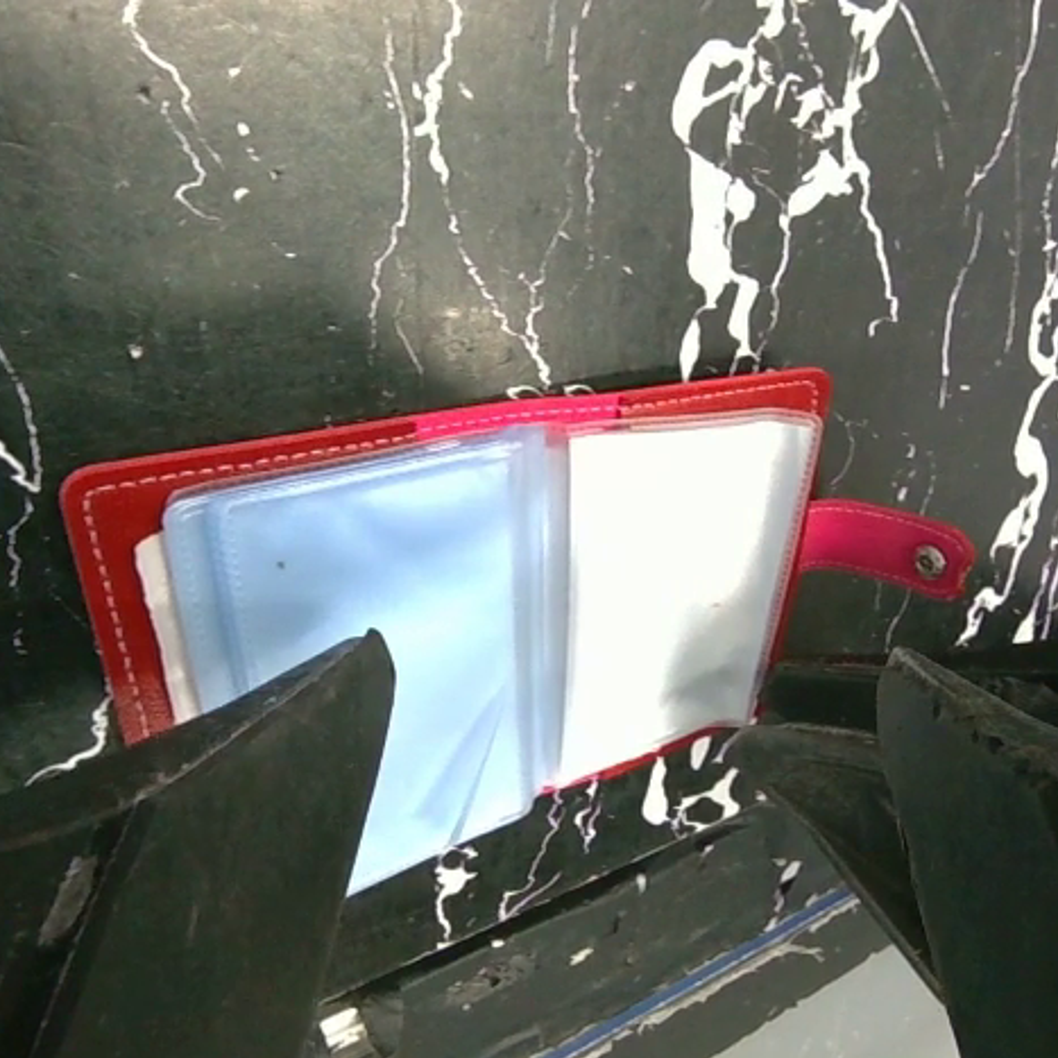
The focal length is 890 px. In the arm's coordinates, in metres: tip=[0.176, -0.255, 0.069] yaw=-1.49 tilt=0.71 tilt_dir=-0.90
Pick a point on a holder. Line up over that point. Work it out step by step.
Holder: at (456, 590)
Where the gripper would land: (508, 559)
Error right in the image ≈ -0.012 m
Error up in the image ≈ -0.003 m
Image right, in the arm's axes = (cos(yaw), sin(yaw)) = (cos(-1.49), sin(-1.49)) = (0.081, -0.997)
Image up, in the arm's axes = (-sin(yaw), cos(yaw)) = (0.997, 0.081)
Move = error right × image right + error up × image up = -0.012 × (0.081, -0.997) + (-0.003) × (0.997, 0.081) = (-0.004, 0.012) m
Target = tip + move = (0.176, -0.255) + (-0.004, 0.012) = (0.172, -0.243) m
Length of the move = √((-0.004)² + 0.012²) = 0.013 m
Already lined up (within 0.02 m)? 0.013 < 0.02, so yes
